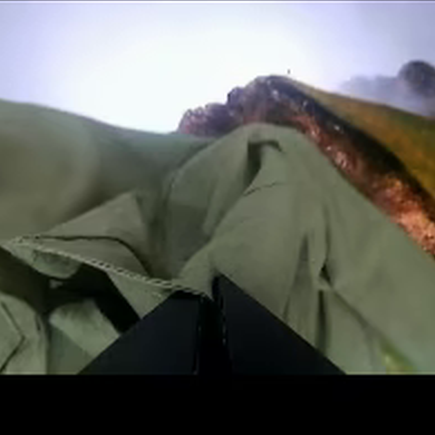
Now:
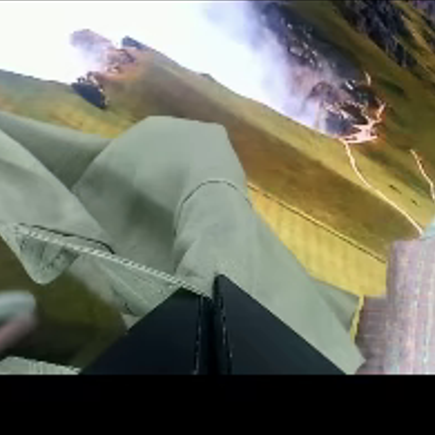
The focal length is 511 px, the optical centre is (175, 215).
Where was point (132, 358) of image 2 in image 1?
on the gripper
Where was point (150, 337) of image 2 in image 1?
on the gripper
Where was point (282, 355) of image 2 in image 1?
on the gripper
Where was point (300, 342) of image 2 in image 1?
on the gripper
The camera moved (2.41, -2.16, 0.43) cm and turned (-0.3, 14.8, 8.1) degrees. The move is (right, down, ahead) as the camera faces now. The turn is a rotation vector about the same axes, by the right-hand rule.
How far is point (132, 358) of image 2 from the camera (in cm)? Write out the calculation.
Match in image 1: it moves with the camera, so can't triangulate
Depth by eye ≈ 10.9 cm
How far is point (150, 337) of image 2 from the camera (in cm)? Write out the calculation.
Match in image 1: it moves with the camera, so can't triangulate
Depth by eye ≈ 11.9 cm
